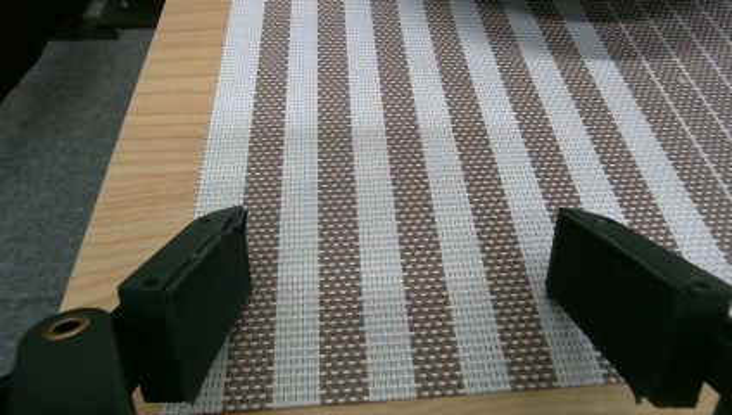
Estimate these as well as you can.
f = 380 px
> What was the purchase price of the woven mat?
The price of the mat cannot be determined from the photo.
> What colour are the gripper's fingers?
Black.
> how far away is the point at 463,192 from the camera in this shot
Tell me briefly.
Estimated at 11.5 cm.
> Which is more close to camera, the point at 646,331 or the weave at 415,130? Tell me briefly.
The point at 646,331, I think.
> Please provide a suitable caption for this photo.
A robotic gripper is positioned above a striped woven mat on a wooden surface.
